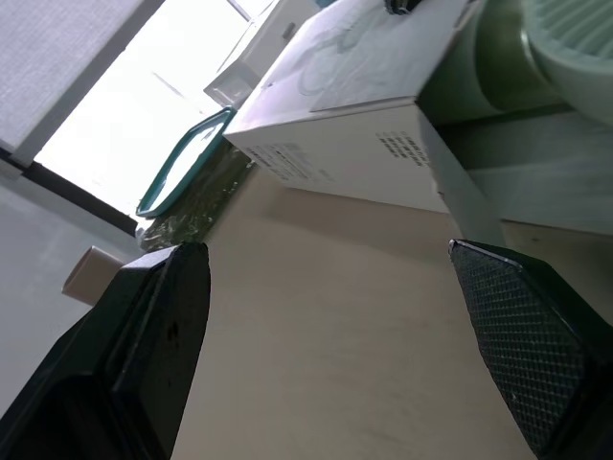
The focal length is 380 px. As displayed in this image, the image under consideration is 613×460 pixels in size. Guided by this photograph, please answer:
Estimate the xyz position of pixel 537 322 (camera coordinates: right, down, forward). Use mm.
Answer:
(42, 17, 68)

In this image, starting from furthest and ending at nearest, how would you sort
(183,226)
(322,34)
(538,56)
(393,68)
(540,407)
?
(183,226) > (322,34) > (393,68) > (538,56) > (540,407)

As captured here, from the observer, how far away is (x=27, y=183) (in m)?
0.677

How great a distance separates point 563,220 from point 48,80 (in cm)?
86.2

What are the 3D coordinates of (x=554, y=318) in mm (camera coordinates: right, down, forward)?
(43, 15, 64)

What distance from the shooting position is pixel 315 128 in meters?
0.215

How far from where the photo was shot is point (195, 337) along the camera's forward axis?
8.4 centimetres

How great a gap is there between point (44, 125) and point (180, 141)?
11.56 inches

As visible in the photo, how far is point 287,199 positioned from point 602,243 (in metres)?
0.266

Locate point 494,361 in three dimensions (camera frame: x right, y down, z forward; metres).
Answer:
(0.042, 0.029, 0.083)

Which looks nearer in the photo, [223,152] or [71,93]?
[223,152]

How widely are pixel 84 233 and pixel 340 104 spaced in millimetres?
700

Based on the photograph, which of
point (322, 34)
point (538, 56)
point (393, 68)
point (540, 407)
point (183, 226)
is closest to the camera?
point (540, 407)

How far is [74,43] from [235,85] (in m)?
0.450

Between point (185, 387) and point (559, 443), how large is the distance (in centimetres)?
6.9

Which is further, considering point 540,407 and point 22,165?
point 22,165

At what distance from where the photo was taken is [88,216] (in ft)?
2.384

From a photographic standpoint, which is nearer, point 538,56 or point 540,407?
point 540,407

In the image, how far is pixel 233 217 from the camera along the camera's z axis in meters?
0.453

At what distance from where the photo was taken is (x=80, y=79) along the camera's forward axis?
73.7cm

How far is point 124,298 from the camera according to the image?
0.065 meters

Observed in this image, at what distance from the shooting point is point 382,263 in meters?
0.213

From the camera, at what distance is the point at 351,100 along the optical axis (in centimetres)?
18.0
